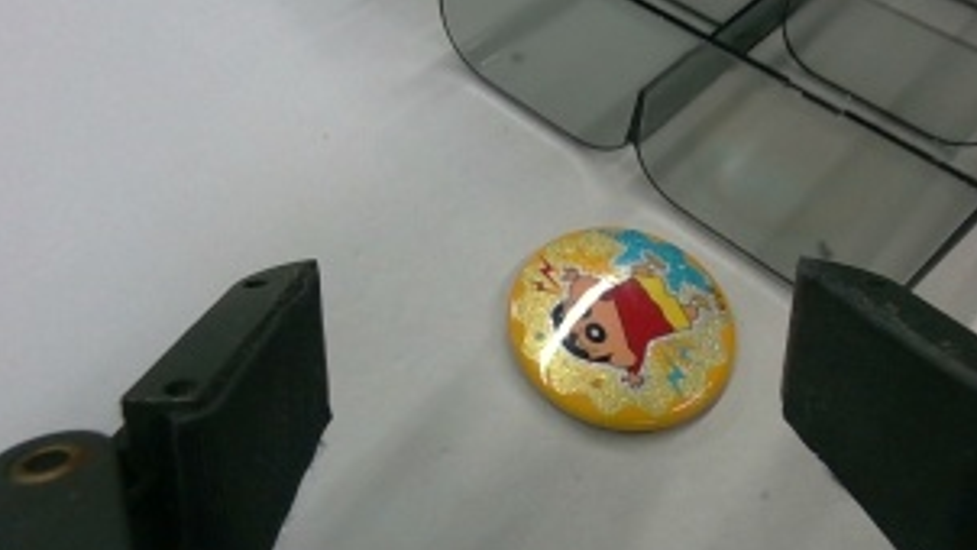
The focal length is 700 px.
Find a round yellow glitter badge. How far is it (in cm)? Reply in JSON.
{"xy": [622, 325], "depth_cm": 13.3}
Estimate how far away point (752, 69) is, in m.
0.116
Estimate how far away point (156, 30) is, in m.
0.191
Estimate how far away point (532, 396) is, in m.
0.131
